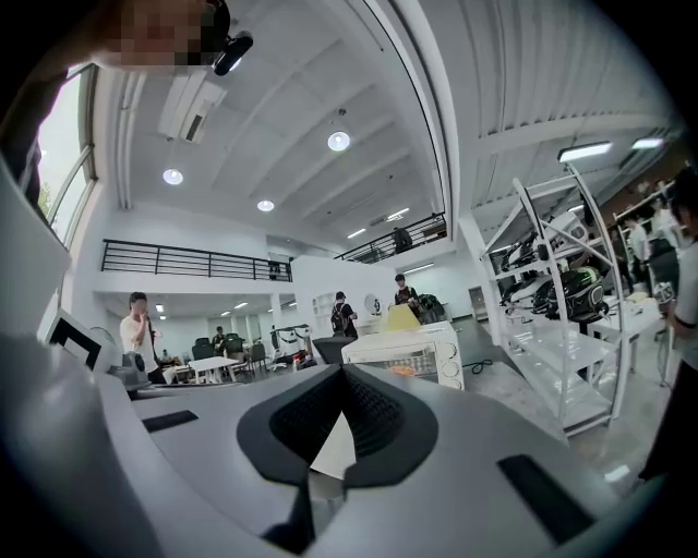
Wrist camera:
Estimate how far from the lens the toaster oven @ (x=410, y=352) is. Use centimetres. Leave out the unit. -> 52.9
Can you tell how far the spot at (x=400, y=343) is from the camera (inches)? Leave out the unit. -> 21.7
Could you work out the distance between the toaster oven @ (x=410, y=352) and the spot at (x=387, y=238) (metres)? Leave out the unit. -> 6.130
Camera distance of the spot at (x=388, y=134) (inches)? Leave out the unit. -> 136.4
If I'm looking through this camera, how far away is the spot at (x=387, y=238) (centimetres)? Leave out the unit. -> 616.7
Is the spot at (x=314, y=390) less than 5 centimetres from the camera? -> nope
